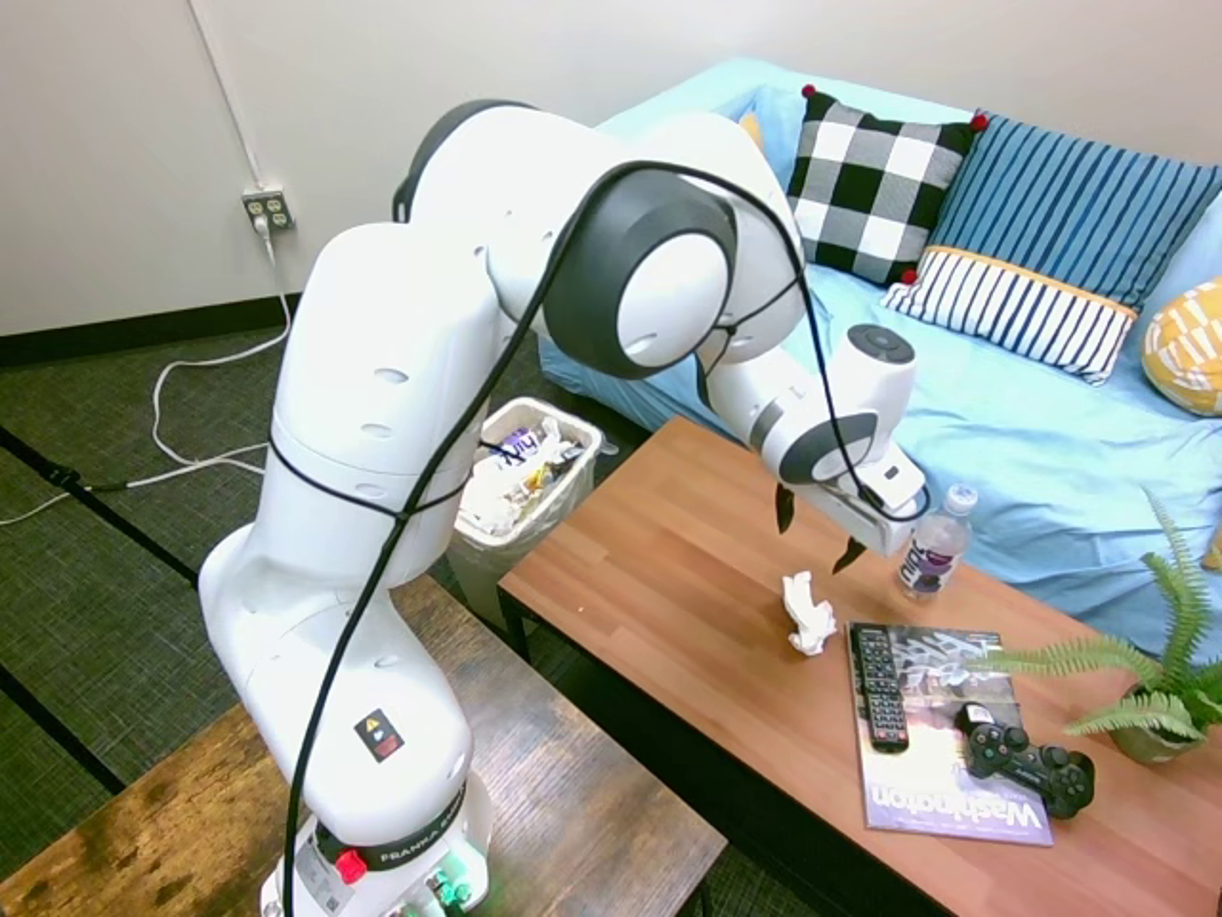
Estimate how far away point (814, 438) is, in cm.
68.2
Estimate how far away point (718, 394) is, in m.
0.750
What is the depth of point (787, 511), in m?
0.949
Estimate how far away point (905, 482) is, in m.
0.787
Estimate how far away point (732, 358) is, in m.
0.535
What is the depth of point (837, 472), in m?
0.723
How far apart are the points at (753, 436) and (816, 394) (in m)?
0.071
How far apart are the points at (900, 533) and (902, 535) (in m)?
0.008
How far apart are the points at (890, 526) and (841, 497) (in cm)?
7.1
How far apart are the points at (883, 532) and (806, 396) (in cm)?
21.5
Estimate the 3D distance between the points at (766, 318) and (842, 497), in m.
0.401
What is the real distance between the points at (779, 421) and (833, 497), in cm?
20.2
